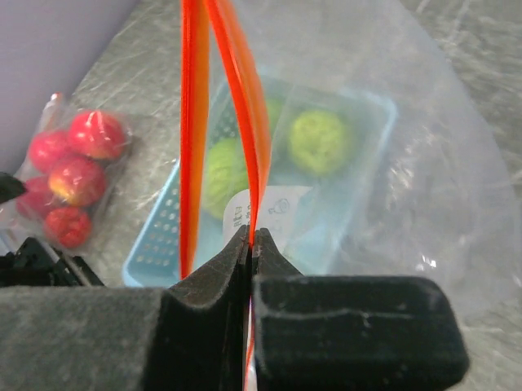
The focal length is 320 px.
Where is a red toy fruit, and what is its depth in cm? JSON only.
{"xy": [96, 134], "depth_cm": 46.8}
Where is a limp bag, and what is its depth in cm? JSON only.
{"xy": [388, 181], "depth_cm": 37.4}
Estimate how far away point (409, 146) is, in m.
0.377
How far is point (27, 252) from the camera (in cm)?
52.8
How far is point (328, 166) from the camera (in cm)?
35.2
